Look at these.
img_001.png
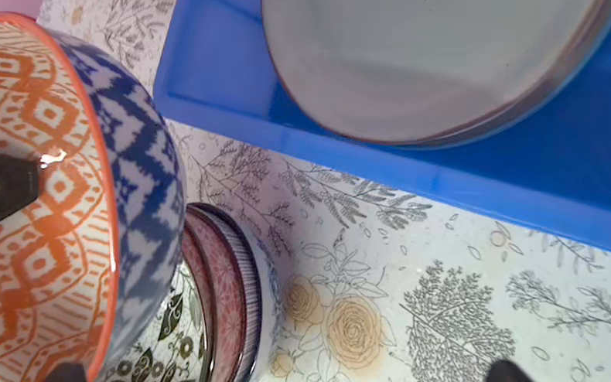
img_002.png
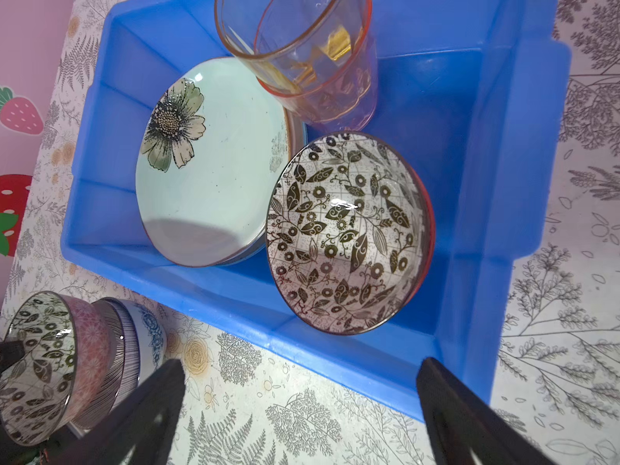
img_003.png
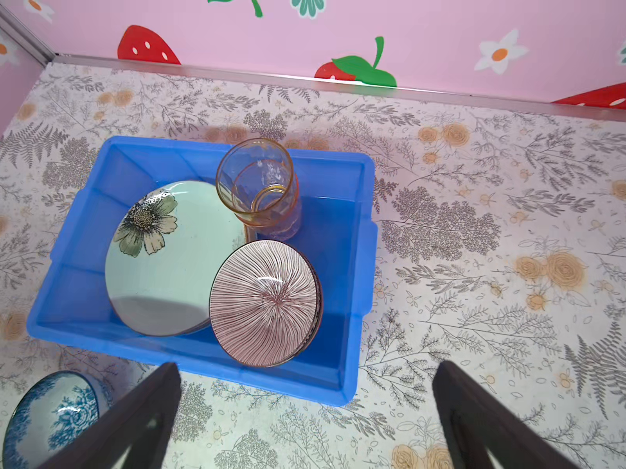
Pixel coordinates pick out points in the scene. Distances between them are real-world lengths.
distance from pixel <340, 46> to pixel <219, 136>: 245 millimeters
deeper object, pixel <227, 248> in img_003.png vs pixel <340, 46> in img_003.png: pixel <340, 46> in img_003.png
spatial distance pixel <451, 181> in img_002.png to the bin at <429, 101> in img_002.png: 67 millimeters
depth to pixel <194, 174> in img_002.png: 279 millimeters
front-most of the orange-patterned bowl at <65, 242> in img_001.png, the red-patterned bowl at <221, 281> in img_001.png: the orange-patterned bowl
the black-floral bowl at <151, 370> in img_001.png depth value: 326 millimeters
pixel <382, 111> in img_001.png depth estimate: 278 millimeters
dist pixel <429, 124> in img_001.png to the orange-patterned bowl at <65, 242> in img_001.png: 174 millimeters
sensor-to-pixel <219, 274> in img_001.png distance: 276 millimeters
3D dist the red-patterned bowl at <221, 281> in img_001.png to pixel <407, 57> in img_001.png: 149 millimeters
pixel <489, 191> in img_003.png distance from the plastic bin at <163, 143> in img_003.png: 453 millimeters
